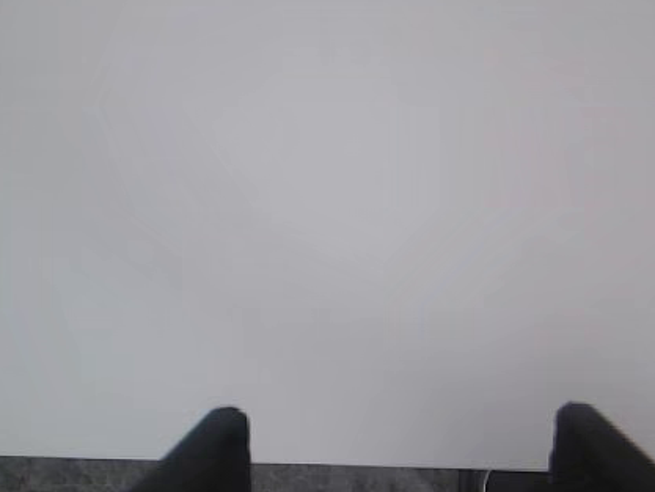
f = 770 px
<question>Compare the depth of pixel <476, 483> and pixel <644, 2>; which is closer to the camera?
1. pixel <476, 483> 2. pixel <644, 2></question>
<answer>2</answer>
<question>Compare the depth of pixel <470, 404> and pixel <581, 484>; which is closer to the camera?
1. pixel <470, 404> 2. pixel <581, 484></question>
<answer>2</answer>
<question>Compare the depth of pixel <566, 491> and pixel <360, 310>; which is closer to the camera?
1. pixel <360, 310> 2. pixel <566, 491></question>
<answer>2</answer>
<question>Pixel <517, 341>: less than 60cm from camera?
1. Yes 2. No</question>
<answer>1</answer>
